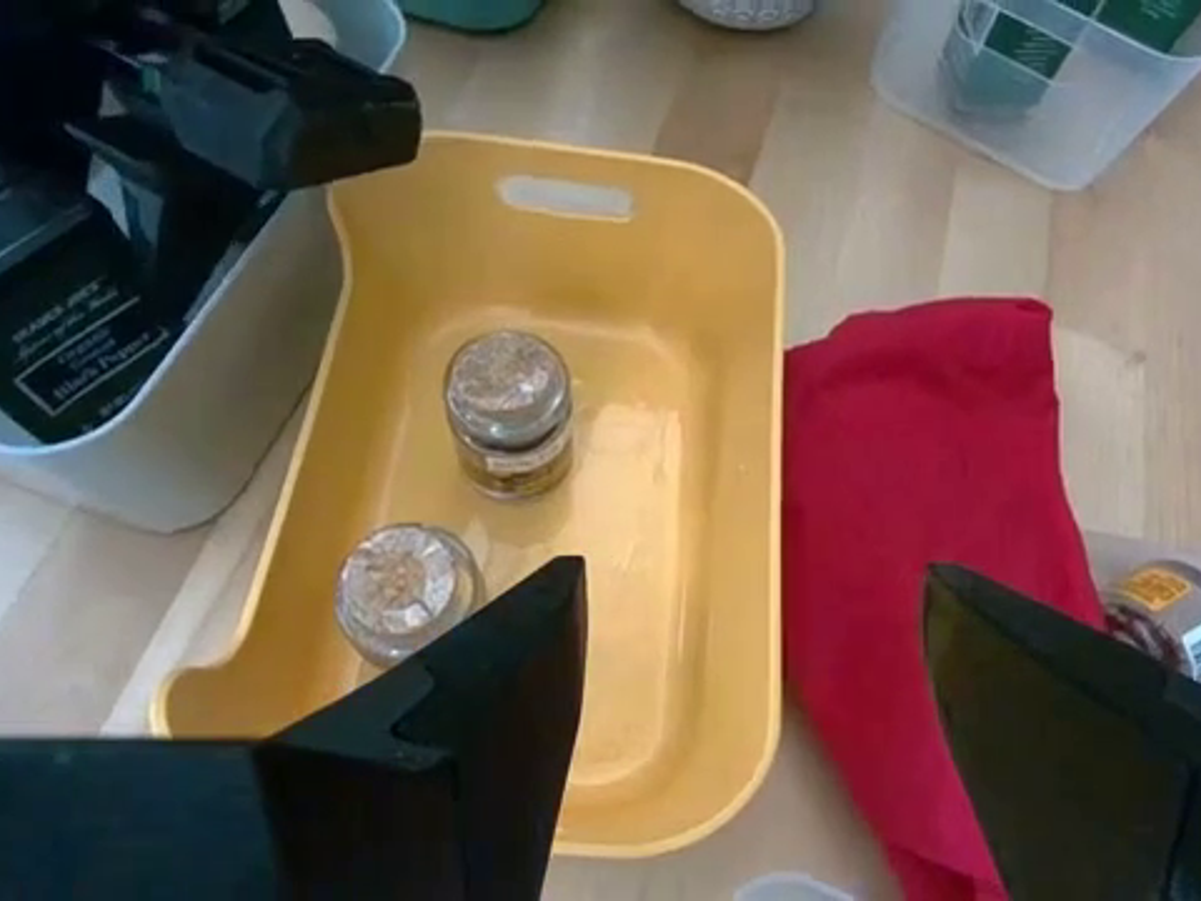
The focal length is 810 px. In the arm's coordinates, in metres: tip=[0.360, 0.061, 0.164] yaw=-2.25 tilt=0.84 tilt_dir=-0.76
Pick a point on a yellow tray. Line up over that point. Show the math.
Yellow tray: pixel (716, 276)
Going straight down, the gripper lands at: (649, 764)
Gap right in the picture ≈ 0.020 m
Gap up in the picture ≈ 0.156 m
Picture right, in the arm's axes = (cos(yaw), sin(yaw)) = (cos(-2.25), sin(-2.25)) = (-0.628, -0.778)
Picture up, in the arm's axes = (-sin(yaw), cos(yaw)) = (0.778, -0.628)
Move = gap right * picture right + gap up * picture up = 0.020 * (-0.628, -0.778) + 0.156 * (0.778, -0.628) = (0.109, -0.114) m
New position = tip + move = (0.360, 0.061) + (0.109, -0.114) = (0.469, -0.053) m
Length of the move = sqrt(0.109^2 + (-0.114)^2) = 0.158 m
Lined up already (within 0.02 m)? 0.158 >= 0.02, so no
